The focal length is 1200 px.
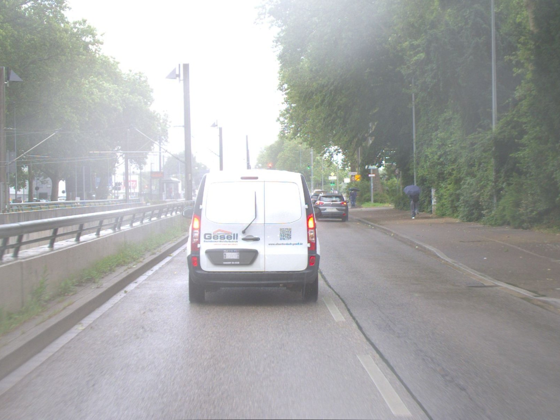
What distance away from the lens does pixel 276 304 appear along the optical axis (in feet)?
52.3

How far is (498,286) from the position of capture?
1987 cm

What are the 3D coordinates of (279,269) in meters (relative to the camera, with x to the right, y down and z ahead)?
(-0.01, 0.74, 15.00)

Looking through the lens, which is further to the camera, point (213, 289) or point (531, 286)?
point (531, 286)

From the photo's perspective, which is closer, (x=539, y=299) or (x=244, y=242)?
(x=244, y=242)

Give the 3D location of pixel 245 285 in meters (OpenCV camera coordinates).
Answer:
(-0.43, 0.94, 14.96)

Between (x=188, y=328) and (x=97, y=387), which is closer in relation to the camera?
(x=97, y=387)

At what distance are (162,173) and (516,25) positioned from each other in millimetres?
38451

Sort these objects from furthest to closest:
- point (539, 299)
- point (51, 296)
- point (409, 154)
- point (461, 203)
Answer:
point (409, 154), point (461, 203), point (539, 299), point (51, 296)

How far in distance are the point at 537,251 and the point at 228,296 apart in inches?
559

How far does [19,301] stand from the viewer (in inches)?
490

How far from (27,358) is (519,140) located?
114 ft

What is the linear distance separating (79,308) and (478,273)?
403 inches

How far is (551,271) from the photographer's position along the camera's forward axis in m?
22.3

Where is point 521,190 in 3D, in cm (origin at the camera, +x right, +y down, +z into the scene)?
(817, -65, 4069)

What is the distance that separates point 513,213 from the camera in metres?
41.9

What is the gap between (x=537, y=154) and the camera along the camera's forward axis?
38991 millimetres

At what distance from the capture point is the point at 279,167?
1506 cm

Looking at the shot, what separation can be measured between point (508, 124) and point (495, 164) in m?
5.27

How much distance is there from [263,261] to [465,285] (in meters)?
5.83

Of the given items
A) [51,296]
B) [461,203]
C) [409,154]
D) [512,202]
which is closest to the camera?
[51,296]

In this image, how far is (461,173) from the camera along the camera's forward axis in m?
59.5

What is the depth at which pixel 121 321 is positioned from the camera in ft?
47.7
